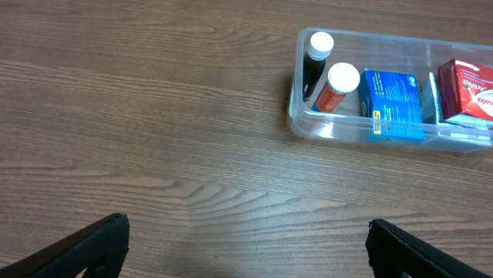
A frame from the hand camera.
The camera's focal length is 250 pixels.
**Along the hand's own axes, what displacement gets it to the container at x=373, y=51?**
right 0.184 meters; up 0.028 meters; forward 0.312 meters

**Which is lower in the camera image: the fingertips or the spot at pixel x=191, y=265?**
the spot at pixel x=191, y=265

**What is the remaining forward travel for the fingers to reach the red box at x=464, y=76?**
approximately 0.276 meters

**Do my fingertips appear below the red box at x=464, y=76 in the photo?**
yes

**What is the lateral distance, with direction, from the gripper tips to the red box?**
right 0.300 meters

